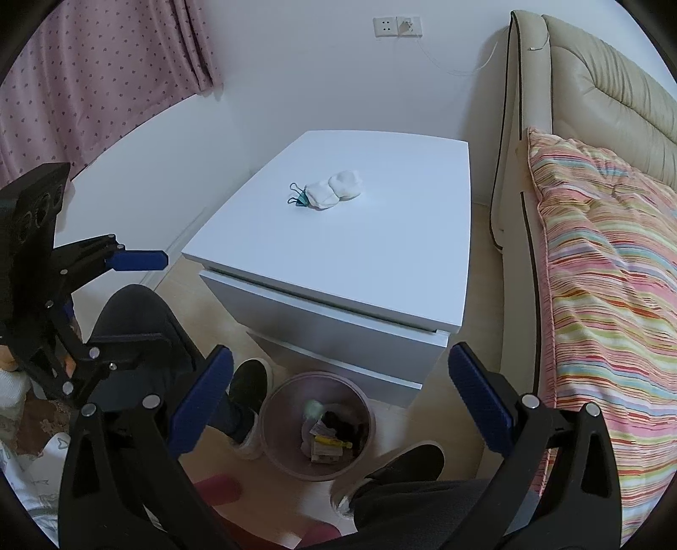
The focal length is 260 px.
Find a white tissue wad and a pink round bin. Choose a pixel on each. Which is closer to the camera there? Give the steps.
White tissue wad: at (346, 184), depth ≈ 29.7 cm
Pink round bin: at (283, 407), depth ≈ 48.2 cm
Compare the depths: 29.7 < 48.2
Closer: white tissue wad
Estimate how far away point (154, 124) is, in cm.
77.9
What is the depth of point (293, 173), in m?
0.396
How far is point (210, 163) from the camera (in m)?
1.145
